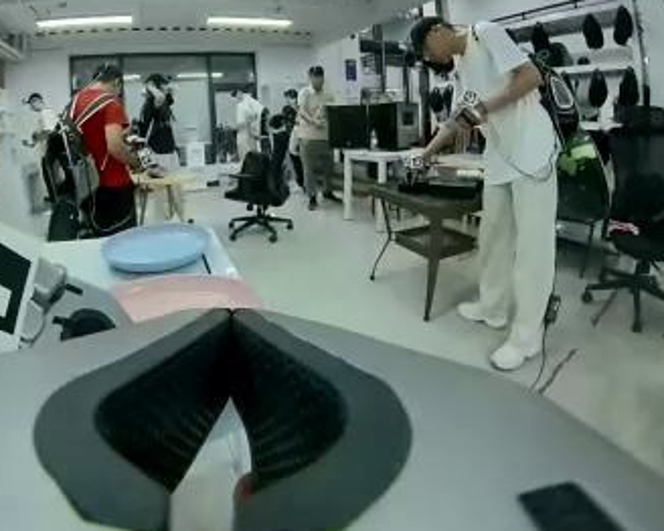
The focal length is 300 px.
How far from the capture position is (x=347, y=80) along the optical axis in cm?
472.3

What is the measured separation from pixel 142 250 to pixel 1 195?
11.609 feet

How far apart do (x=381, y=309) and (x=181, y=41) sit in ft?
14.039

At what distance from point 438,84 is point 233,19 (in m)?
2.675

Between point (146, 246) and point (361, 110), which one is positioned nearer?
point (146, 246)

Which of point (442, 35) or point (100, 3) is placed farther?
point (100, 3)

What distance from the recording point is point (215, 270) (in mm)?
580

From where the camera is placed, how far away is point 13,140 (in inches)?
102.25

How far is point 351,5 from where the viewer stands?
11.373ft

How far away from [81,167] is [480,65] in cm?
198.0

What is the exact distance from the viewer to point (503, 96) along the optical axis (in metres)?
1.186

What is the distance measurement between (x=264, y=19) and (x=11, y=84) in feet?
13.005

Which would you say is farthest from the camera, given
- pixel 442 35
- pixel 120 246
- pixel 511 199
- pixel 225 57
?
pixel 225 57

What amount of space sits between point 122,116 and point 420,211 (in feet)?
5.442

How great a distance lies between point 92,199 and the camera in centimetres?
124.7

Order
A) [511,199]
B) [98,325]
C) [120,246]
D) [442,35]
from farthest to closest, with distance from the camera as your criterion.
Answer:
[511,199]
[442,35]
[120,246]
[98,325]

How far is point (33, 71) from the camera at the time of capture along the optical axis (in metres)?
2.345

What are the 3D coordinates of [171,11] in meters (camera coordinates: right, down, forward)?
(-2.032, -3.381, 2.775)

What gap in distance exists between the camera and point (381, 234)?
122.01 inches

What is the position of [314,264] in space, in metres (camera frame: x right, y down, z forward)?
(-0.131, -0.005, 2.499)

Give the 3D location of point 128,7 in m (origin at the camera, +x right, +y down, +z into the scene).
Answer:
(-2.556, -3.324, 2.444)

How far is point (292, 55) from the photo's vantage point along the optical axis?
13.423ft

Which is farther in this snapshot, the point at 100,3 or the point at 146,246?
the point at 100,3
